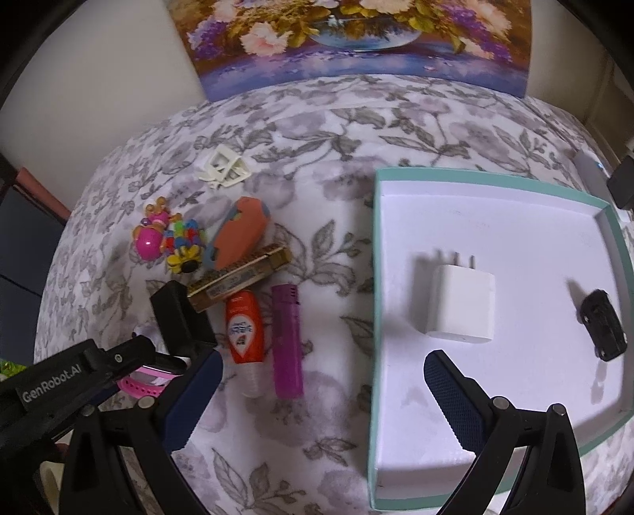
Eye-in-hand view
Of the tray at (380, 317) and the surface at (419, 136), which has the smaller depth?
the tray at (380, 317)
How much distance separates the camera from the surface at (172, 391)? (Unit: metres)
0.07m
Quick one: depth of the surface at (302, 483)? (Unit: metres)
0.13m
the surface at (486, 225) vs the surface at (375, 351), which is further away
the surface at (486, 225)
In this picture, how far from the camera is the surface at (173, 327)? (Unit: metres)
0.15m
